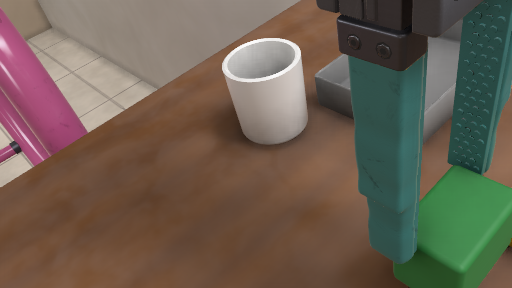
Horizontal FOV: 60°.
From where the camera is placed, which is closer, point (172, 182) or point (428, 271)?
point (428, 271)

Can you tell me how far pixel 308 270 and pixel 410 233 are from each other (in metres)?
0.108

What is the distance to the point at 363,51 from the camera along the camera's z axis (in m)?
0.122

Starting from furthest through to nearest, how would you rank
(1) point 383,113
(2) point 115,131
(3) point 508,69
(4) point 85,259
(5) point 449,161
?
(2) point 115,131, (4) point 85,259, (5) point 449,161, (3) point 508,69, (1) point 383,113

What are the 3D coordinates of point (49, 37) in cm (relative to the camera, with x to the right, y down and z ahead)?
(-122.0, -62.9, 264.7)

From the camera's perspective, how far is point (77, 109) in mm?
1976

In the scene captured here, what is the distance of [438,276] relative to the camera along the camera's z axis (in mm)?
187

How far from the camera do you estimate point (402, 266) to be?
0.205 m

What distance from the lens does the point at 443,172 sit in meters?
0.304

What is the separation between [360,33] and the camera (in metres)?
0.119

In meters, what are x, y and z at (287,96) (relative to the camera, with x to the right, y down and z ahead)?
(0.023, -0.035, 0.328)

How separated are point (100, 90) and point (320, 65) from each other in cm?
181.3

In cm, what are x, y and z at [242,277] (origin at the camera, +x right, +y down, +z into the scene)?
(-0.8, 8.2, 27.4)

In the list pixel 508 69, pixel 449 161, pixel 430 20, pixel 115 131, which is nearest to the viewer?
pixel 430 20

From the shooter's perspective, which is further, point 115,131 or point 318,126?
point 115,131

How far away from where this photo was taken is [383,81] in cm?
12.5

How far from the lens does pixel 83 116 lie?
1923 mm

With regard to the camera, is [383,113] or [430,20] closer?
[430,20]

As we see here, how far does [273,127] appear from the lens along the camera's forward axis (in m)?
0.342

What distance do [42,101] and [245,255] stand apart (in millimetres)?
298

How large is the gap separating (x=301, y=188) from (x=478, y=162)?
0.443ft

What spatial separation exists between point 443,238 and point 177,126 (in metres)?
0.269

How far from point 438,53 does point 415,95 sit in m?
0.306
